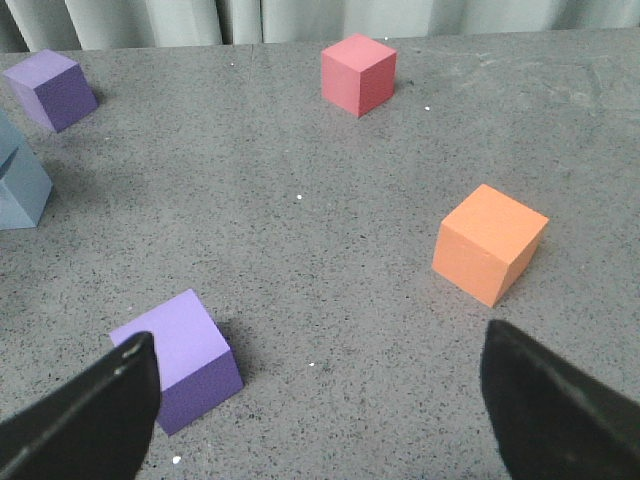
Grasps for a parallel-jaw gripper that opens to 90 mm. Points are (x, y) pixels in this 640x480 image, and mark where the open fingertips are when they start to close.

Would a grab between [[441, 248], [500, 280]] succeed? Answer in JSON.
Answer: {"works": false, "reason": "too_narrow"}

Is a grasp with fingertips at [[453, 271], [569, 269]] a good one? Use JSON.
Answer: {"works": false, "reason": "slips"}

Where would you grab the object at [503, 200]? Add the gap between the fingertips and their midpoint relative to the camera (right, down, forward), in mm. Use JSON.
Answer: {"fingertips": [[435, 231], [540, 261]], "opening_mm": 85, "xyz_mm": [139, 14, 405]}

